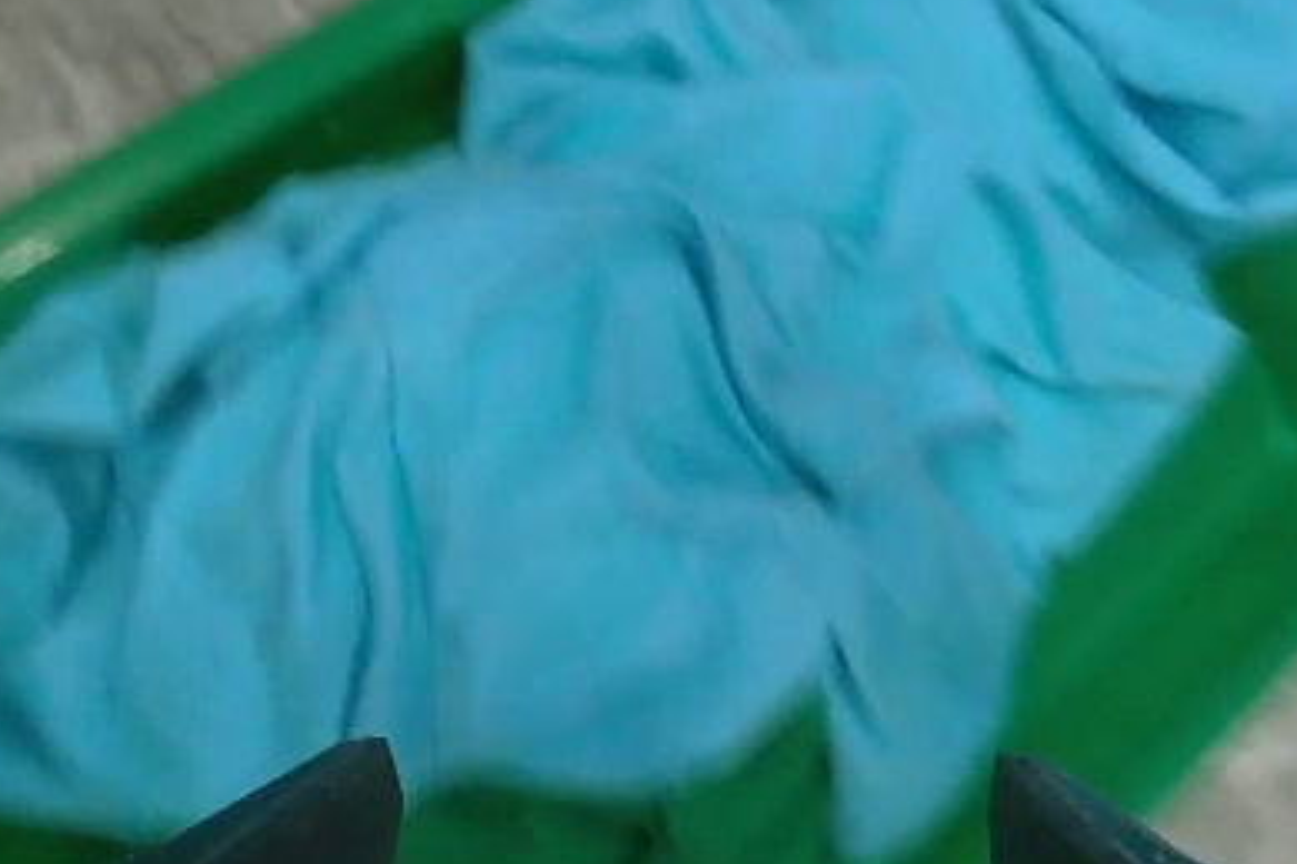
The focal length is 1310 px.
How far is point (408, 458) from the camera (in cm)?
22.9
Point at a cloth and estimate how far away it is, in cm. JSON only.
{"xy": [608, 438], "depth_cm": 24.3}
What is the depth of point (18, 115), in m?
0.267
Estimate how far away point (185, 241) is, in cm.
24.0
